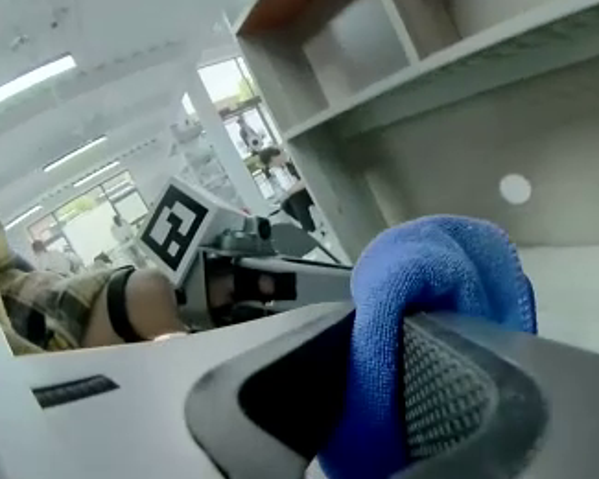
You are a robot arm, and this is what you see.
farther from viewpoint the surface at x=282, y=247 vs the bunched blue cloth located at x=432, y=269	surface at x=282, y=247
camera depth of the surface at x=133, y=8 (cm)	200.5
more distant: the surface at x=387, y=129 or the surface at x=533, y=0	surface at x=387, y=129
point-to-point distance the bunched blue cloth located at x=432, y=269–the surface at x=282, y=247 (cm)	102.9
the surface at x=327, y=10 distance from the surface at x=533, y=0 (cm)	34.8
